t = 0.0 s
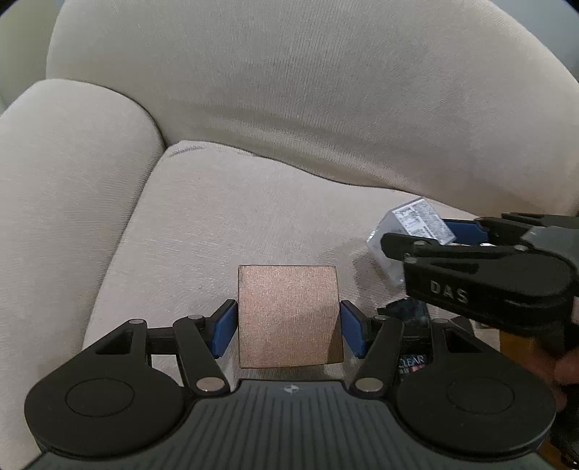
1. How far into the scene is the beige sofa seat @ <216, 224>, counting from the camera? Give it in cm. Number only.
23.9
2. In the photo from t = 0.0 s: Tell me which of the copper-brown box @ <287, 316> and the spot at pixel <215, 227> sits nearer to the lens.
copper-brown box @ <287, 316>
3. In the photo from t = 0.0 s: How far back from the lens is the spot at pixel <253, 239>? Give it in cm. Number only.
23.7
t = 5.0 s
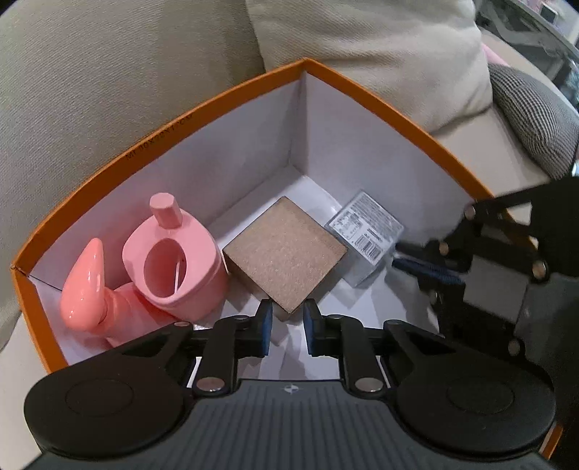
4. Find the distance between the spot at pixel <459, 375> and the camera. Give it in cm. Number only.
5.5
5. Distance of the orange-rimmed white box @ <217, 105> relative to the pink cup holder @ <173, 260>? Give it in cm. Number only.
9.7
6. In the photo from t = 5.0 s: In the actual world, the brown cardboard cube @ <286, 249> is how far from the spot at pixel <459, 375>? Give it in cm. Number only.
13.4
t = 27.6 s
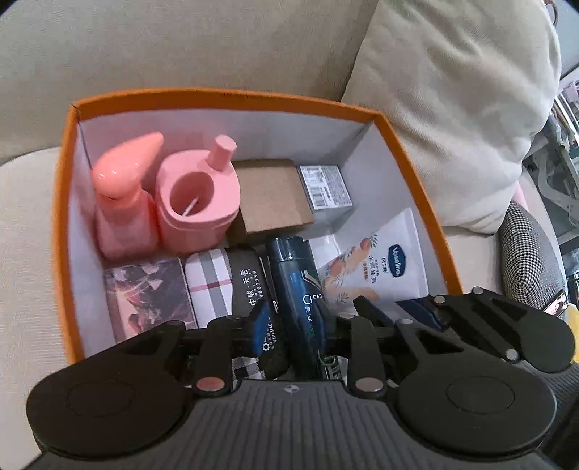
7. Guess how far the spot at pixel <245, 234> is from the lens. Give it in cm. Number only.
17.3
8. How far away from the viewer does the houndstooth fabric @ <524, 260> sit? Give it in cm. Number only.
33.2
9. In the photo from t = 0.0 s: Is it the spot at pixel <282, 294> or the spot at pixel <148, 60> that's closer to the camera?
spot at pixel <282, 294>
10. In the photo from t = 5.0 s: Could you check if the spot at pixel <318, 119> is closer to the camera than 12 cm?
no
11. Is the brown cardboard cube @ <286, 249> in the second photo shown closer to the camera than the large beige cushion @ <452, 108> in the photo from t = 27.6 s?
yes
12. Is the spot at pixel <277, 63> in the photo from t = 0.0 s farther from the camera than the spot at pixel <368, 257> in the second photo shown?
yes
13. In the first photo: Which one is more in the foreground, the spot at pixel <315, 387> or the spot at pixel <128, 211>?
spot at pixel <315, 387>
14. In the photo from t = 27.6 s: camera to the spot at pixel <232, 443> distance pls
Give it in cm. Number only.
4.1
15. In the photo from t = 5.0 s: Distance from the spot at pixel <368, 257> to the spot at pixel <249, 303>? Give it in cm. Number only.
9.4
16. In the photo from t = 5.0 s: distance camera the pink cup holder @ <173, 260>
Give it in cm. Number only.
15.6
